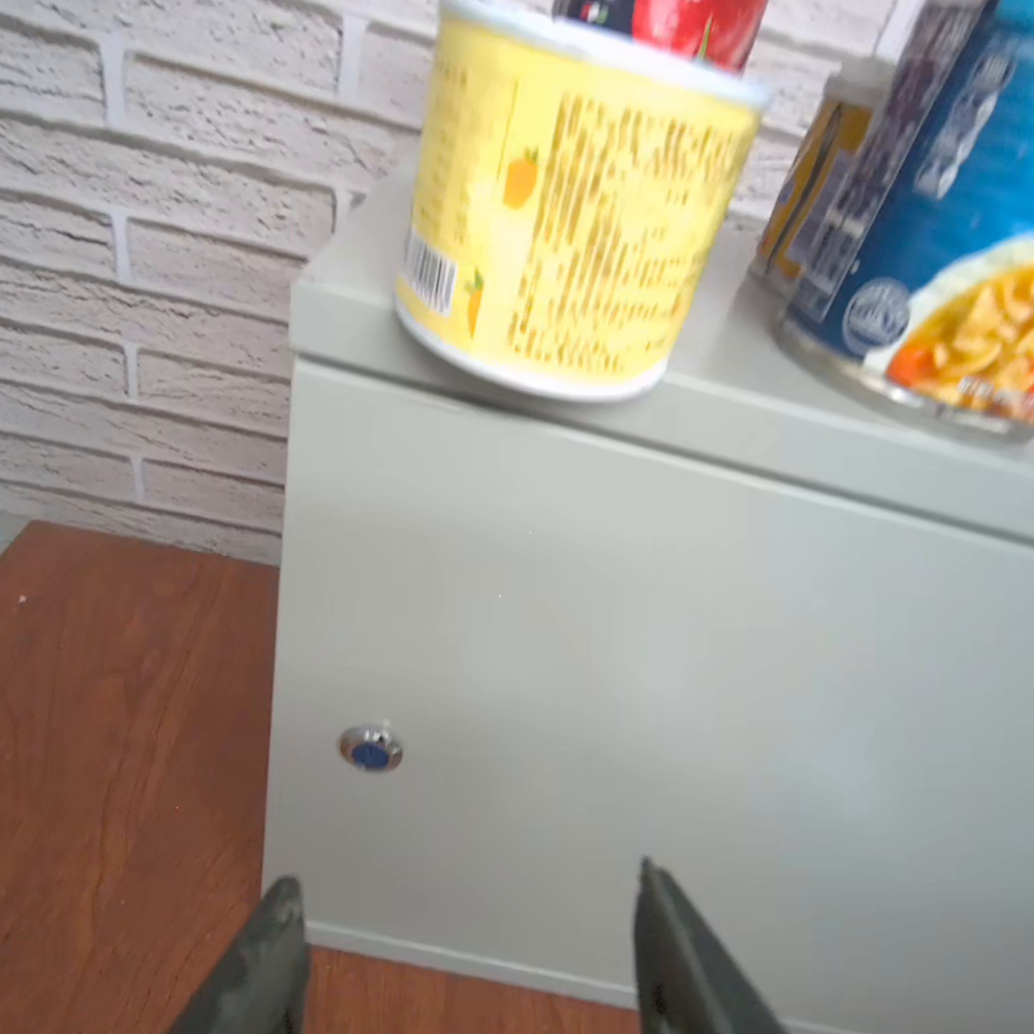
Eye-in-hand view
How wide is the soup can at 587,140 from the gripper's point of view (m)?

0.066

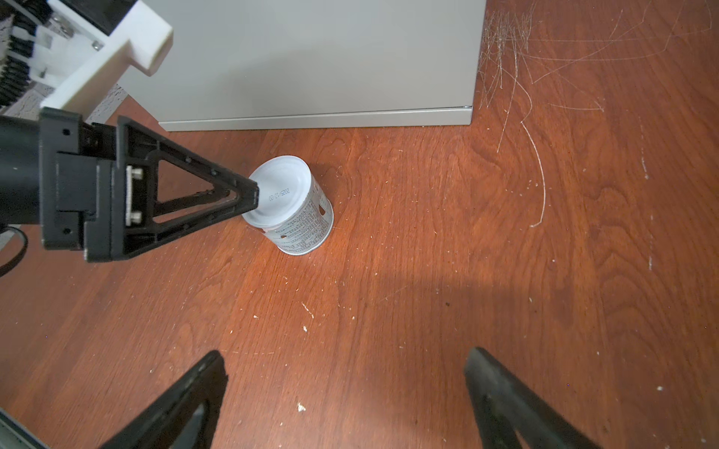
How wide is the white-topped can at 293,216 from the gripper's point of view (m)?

0.067

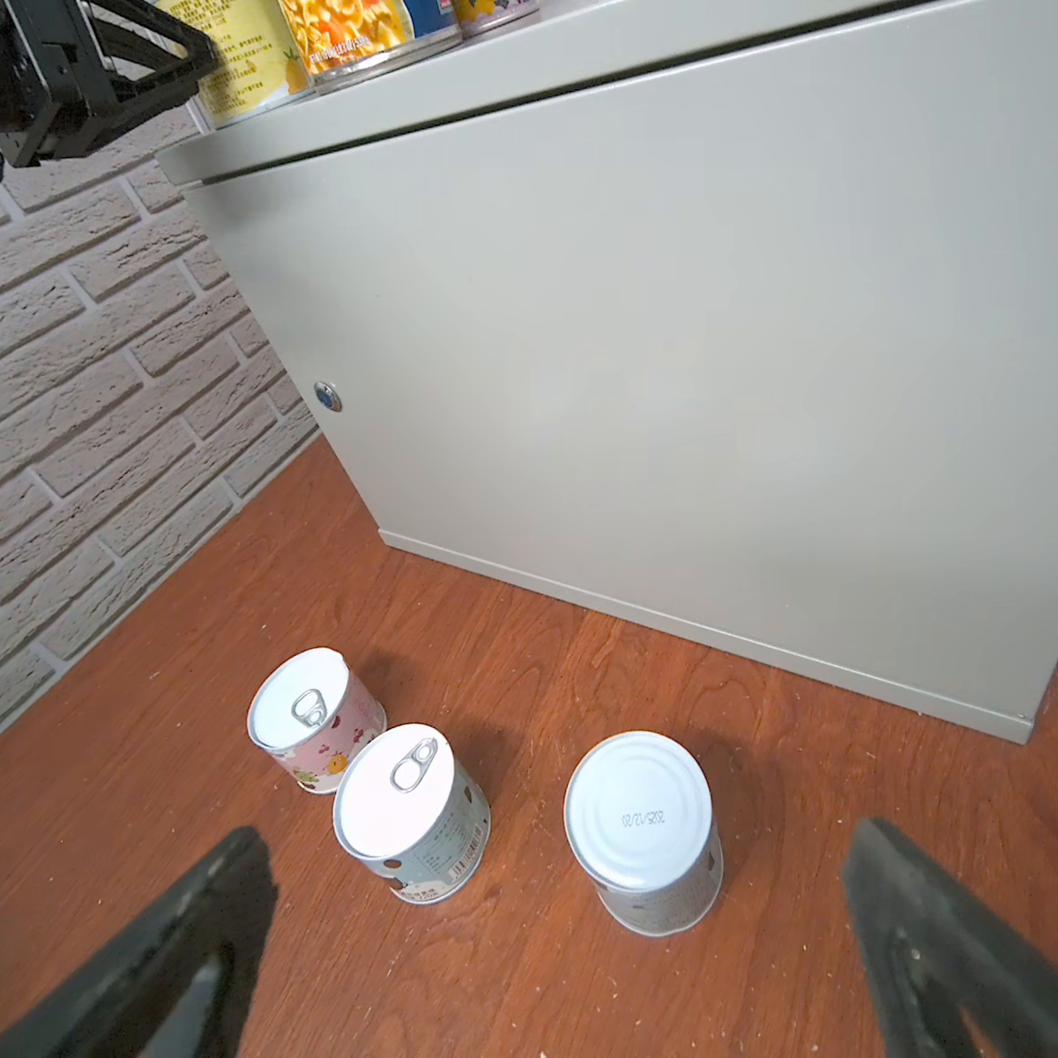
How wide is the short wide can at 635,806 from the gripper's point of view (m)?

0.071

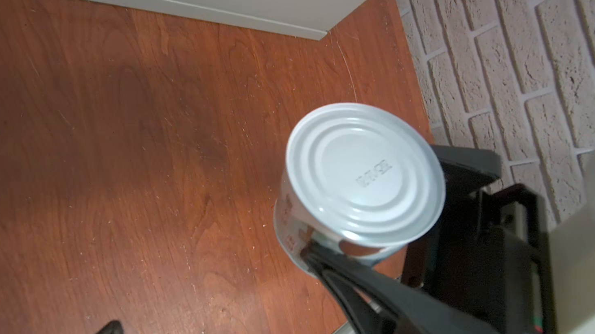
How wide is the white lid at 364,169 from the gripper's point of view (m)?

0.076

